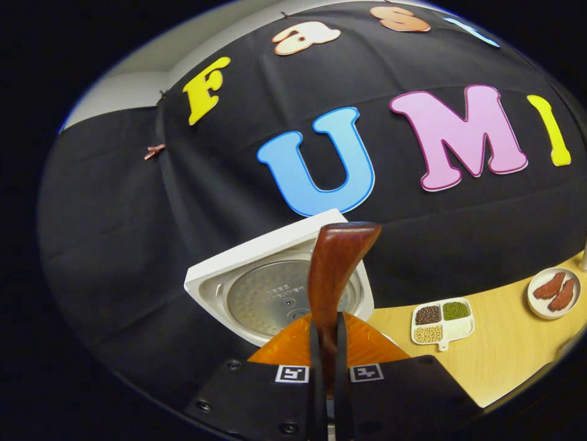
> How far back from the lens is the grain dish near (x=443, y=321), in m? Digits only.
0.302
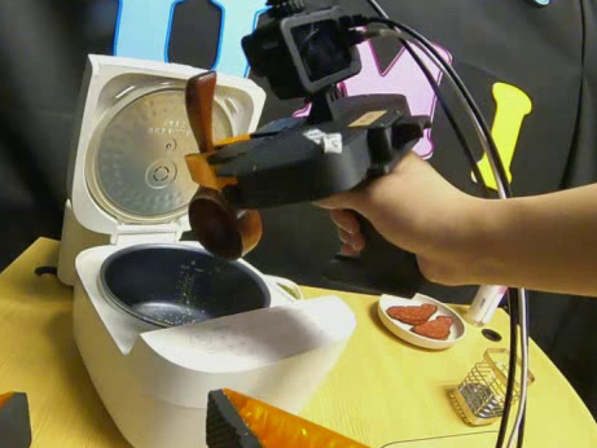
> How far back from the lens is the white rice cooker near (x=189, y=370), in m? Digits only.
0.288
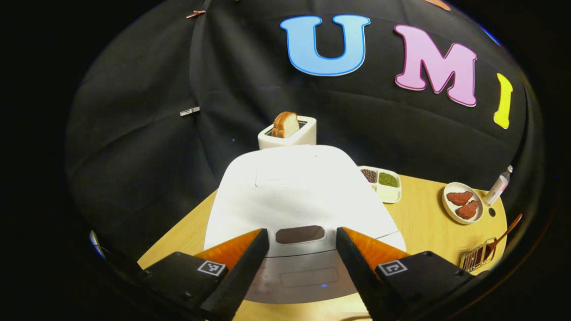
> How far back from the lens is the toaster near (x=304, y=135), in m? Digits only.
0.452
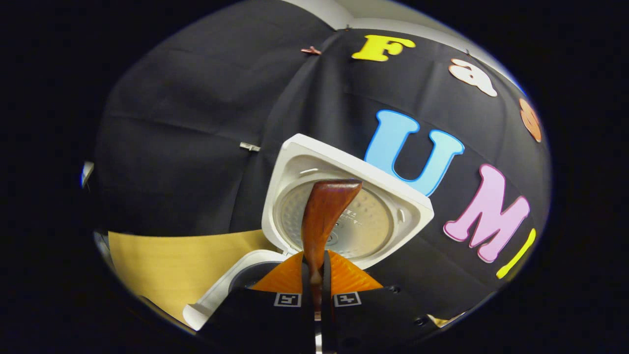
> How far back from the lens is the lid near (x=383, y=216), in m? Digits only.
0.182
